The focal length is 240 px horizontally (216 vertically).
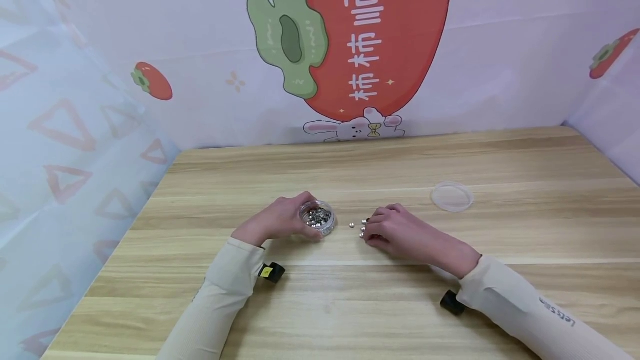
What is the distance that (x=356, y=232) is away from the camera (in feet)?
1.435

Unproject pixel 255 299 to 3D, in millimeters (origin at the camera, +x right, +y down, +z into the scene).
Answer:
(-112, 211, 373)

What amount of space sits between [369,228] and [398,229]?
54 millimetres

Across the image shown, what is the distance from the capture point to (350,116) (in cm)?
53.6

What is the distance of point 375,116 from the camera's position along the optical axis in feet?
1.752

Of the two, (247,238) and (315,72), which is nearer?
(247,238)

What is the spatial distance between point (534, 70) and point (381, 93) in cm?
30.4

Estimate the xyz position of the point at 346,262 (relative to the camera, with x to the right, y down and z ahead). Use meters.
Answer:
(0.034, 0.156, 0.400)

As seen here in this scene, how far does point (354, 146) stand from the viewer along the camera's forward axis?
0.607 meters

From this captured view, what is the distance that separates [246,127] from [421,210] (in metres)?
0.461

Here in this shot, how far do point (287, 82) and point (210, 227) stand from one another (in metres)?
0.370

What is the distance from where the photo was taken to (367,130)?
22.50 inches

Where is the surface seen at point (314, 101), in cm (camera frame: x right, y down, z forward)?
(-2.5, -19.0, 51.2)

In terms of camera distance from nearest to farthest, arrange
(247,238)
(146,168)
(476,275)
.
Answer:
(476,275)
(247,238)
(146,168)

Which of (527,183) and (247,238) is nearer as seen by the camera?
(247,238)

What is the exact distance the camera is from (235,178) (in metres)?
0.578

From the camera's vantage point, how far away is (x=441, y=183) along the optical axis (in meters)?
0.482

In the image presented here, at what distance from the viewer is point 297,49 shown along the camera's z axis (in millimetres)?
433

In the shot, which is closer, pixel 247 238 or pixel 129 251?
pixel 247 238

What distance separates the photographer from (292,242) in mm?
442

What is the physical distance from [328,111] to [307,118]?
53 mm

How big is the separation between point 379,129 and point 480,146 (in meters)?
0.234

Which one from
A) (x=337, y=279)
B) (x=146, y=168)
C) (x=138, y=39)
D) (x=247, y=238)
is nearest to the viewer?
(x=247, y=238)
